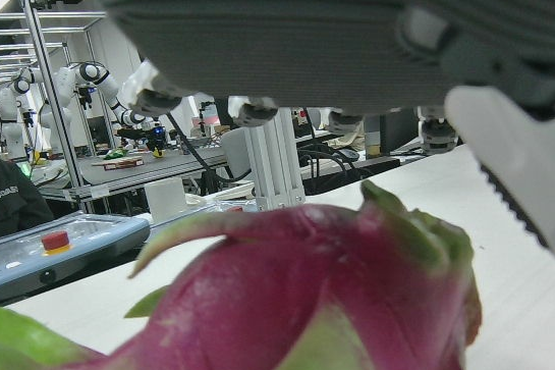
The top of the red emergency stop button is 3.8 centimeters above the tabletop.
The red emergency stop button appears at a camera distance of 53.7 centimeters.
